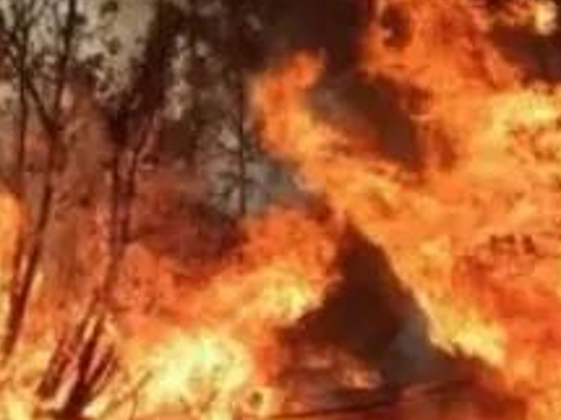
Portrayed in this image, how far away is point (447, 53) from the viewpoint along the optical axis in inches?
1101

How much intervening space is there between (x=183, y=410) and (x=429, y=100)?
643 cm

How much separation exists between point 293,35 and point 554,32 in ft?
19.7

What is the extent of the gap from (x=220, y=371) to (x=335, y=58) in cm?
835

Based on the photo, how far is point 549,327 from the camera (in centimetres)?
2723

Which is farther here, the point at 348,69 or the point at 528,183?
the point at 348,69

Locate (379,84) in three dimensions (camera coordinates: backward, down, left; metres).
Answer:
(-31.96, -2.30, -1.82)

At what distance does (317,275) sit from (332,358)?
990cm

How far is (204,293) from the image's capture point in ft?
92.0

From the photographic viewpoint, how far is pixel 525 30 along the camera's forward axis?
29.2m

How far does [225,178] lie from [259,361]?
34.3 ft

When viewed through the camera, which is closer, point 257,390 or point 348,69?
point 257,390

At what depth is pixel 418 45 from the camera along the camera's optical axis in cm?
2805

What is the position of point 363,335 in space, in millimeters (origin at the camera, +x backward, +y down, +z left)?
(-38901, 2774, -1852)

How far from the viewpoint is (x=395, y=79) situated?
96.3 ft

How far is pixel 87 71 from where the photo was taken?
1168 inches

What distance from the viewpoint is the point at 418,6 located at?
92.9 ft

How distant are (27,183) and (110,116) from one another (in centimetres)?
184

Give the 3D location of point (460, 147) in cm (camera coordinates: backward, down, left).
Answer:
(-2769, -100, -286)

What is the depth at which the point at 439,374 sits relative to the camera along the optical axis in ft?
134
